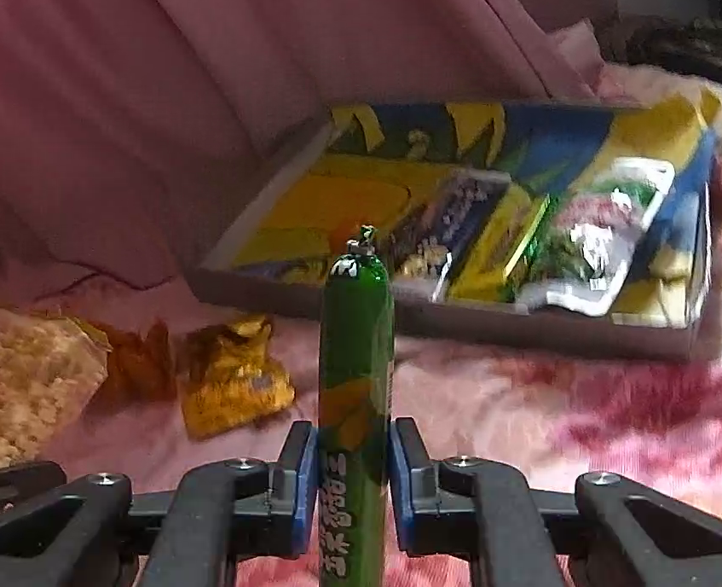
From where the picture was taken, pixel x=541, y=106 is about 53 cm away.
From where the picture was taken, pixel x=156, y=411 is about 37 cm away.
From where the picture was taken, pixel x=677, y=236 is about 38 cm away.
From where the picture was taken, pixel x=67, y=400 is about 21 cm away.
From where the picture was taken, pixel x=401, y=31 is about 56 cm away.
